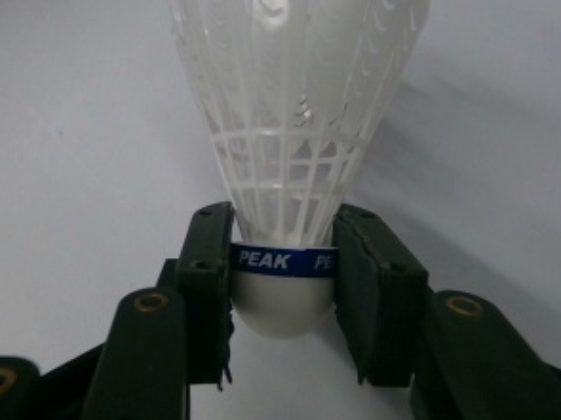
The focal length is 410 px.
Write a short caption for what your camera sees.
A white shuttlecock with a blue band is held between the dark jaws of a gripper.
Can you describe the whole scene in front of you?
My two dark gripper jaws are on either side of the base of a white plastic shuttlecock, which has a blue band with the word PEAK on it. Its skirt extends toward the top of the view. Behind it is a plain, pale surface with soft shadows on the right.
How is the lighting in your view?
Fairly dim, with soft shadows
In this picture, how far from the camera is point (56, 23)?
19.1 cm.
